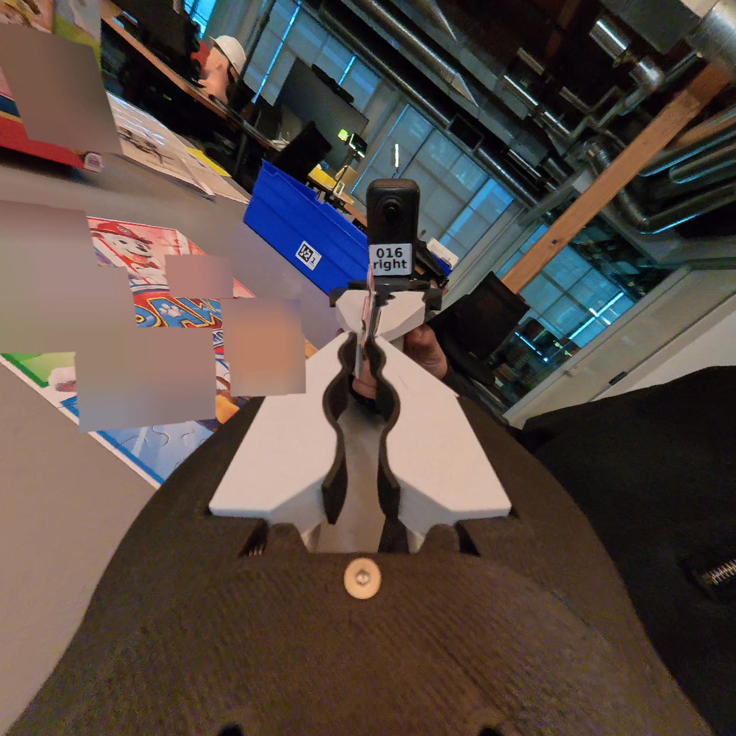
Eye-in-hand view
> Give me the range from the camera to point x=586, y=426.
It's 13.0in away.
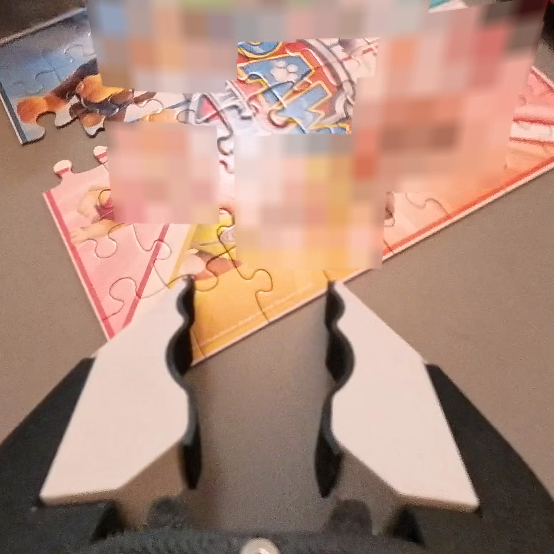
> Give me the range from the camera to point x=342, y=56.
It's 8.7in away.
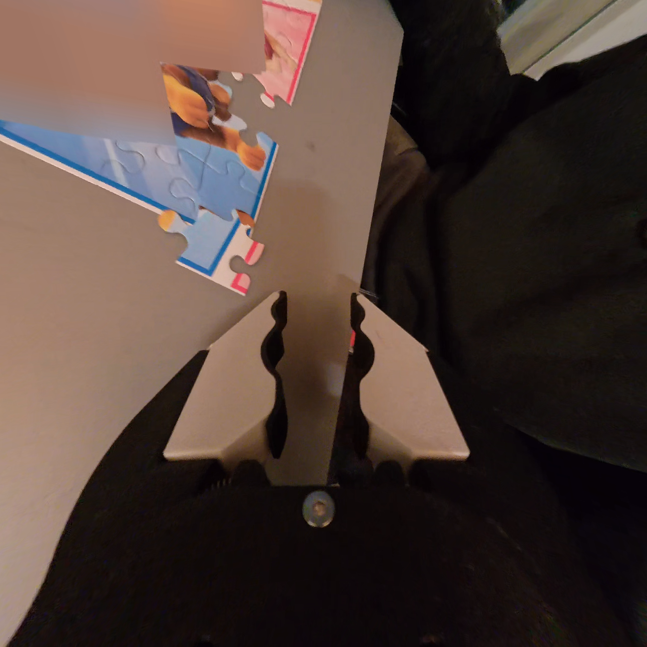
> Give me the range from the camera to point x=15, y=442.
It's 3.7in away.
